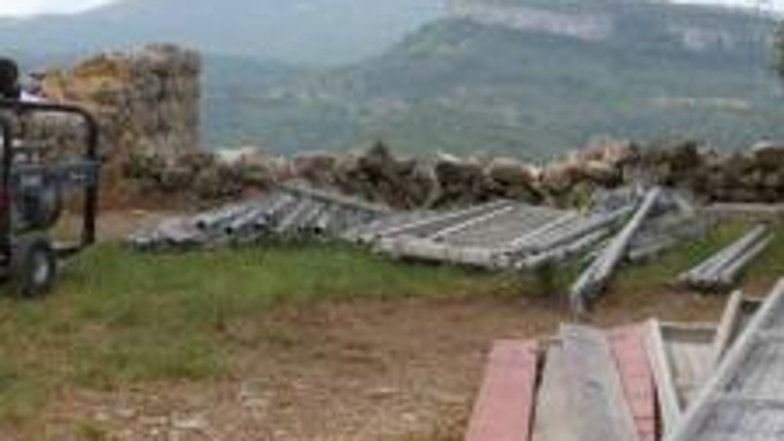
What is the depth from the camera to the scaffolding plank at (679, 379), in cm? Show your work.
Opposite edges: (662, 321), (662, 438)
True span across the view ≈ 38.3 cm
Span in the image = 438 − 321 = 117 px
Focal length ≈ 1410 px
Distance from the camera = focal length × true span / span in the image = 1410 × 38.3 / 117 = 461.6 cm
